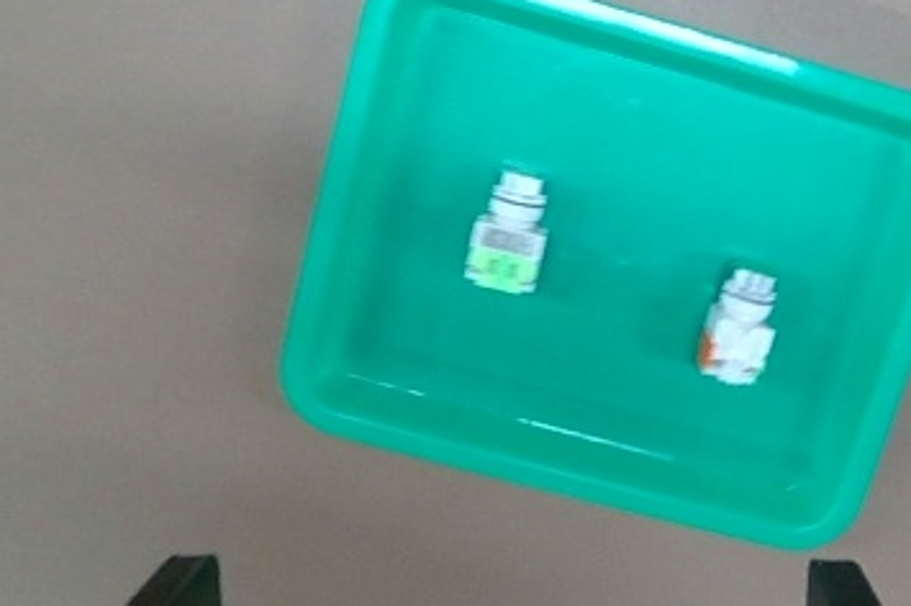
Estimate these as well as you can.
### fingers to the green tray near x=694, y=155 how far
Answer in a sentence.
I'd put it at 402 mm.

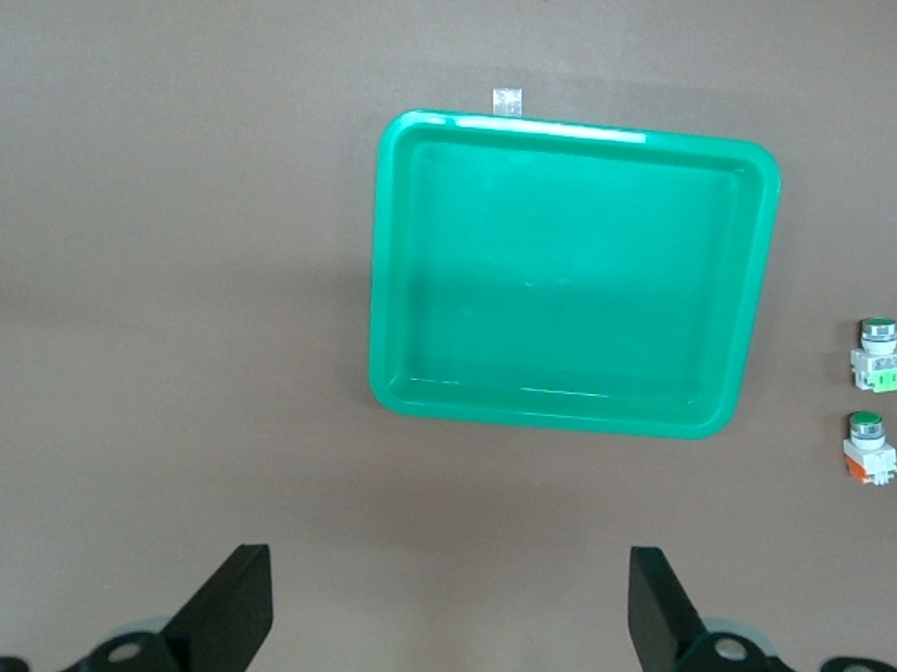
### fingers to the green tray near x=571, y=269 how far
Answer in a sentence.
I'd put it at 408 mm.

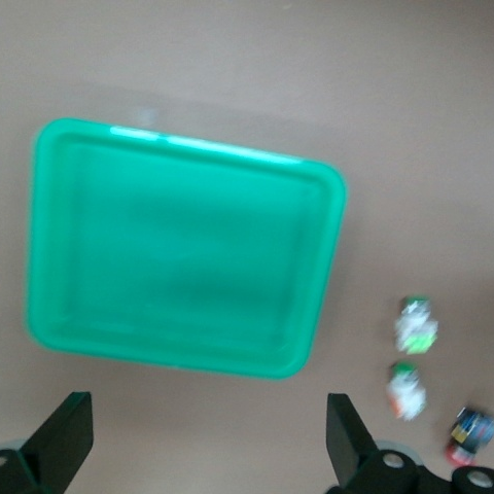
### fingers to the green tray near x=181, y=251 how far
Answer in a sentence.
I'd put it at 320 mm.

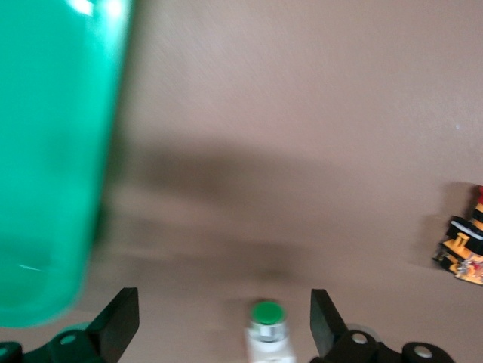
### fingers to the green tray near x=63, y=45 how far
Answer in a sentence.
I'd put it at 172 mm.

